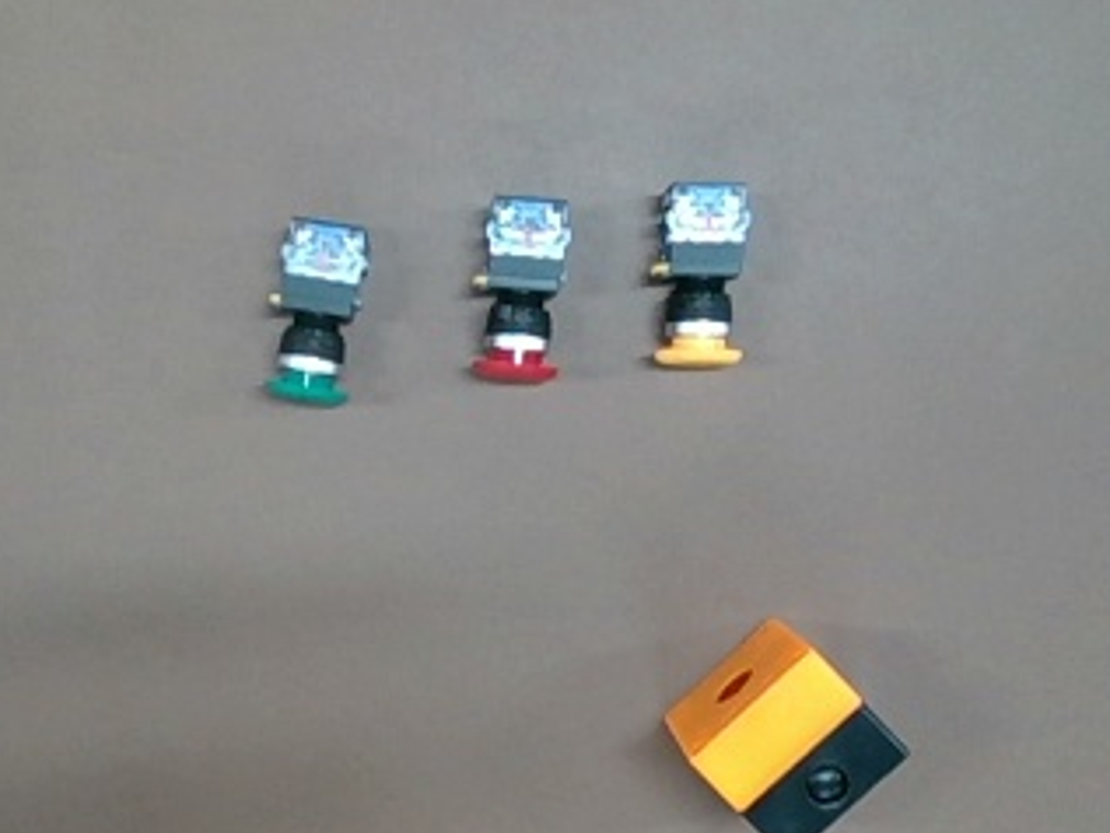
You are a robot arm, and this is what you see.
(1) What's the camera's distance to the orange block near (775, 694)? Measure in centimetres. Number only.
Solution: 57.7
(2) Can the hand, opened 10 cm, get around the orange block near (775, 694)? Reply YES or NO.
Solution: YES
